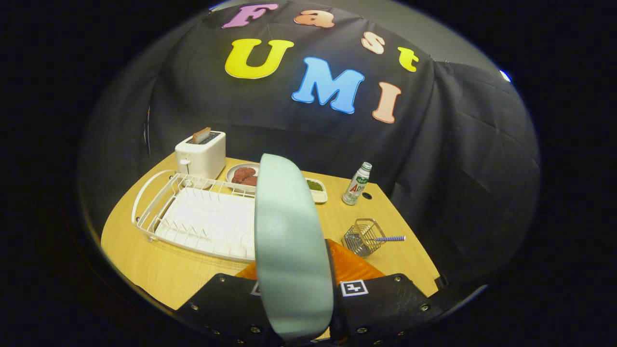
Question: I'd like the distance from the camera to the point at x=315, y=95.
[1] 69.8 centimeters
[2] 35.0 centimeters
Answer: [1]

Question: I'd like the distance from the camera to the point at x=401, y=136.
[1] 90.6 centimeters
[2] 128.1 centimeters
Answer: [1]

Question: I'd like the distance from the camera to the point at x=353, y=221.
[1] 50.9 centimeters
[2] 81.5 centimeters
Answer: [1]

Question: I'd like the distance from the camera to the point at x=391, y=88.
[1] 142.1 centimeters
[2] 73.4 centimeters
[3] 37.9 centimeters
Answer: [2]

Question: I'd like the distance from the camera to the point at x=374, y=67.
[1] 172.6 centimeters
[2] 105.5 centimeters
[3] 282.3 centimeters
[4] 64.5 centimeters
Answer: [4]

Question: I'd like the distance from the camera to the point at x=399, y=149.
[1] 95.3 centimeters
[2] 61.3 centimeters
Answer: [1]

